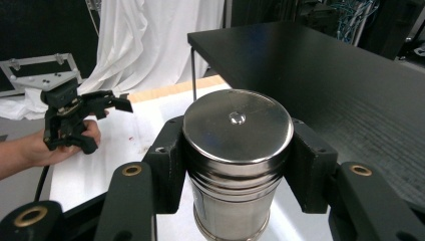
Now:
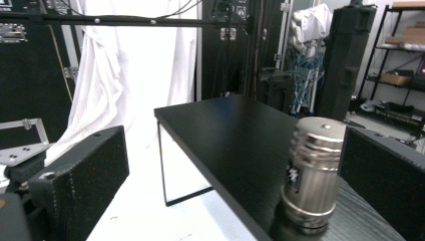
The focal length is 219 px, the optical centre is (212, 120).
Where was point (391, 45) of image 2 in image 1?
out of view
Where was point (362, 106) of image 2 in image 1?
[416, 51]
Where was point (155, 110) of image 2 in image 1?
[189, 35]
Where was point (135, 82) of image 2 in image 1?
[161, 16]
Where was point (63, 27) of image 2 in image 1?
out of view
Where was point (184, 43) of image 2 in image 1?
out of view
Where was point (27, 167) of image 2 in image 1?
[61, 93]
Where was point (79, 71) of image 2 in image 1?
[102, 3]
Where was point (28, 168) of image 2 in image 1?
[62, 94]
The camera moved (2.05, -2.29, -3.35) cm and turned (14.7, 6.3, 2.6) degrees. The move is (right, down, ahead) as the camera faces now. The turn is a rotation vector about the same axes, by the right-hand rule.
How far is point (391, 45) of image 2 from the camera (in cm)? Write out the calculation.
Match in image 1: out of view, so can't triangulate
Depth by eye ≈ 240.8 cm
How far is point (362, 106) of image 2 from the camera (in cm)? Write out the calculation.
Match in image 1: (416, 51)
Lens distortion: small
Without the rotation = (416, 51) rotated by (-14.7, -6.3, -2.6) degrees = (365, 105)
Disparity in x = 365 − 362 = 3 px, too small to triangulate
Depth by eye ≈ 272.4 cm
